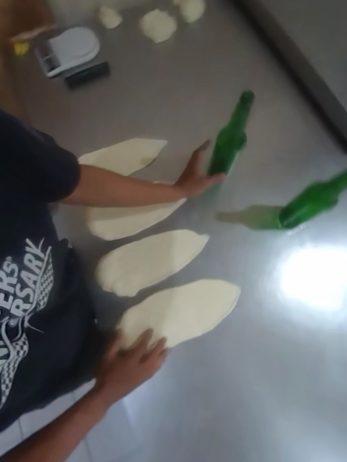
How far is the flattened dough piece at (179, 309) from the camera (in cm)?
59.8
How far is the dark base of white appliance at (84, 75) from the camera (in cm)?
81.8
